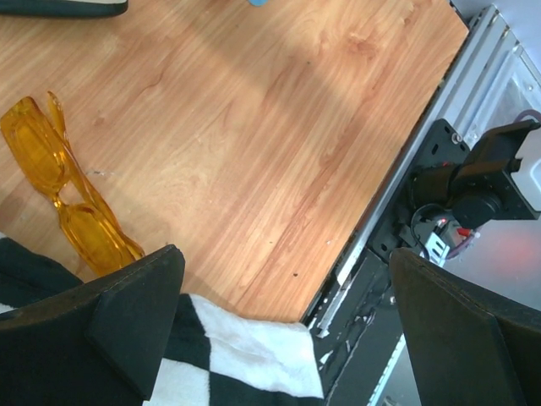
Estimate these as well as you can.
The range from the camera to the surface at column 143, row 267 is 115 millimeters.
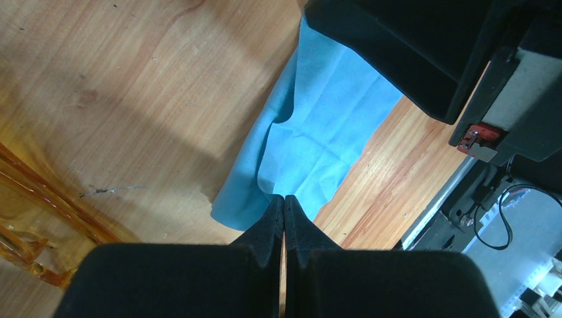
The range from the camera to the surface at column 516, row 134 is 72 millimeters.
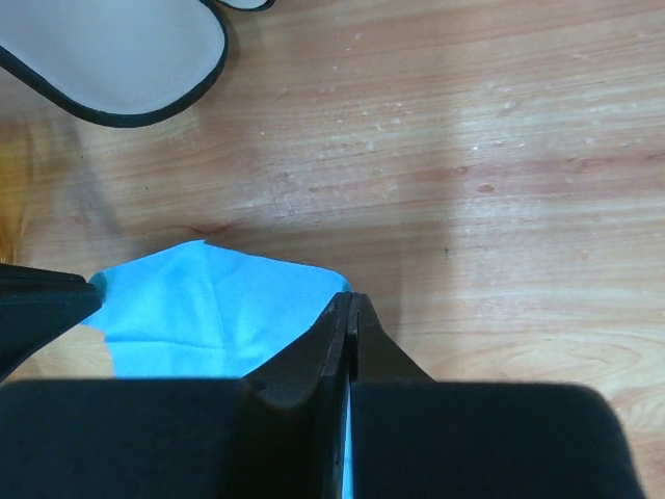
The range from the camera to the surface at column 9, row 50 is 132 millimeters.
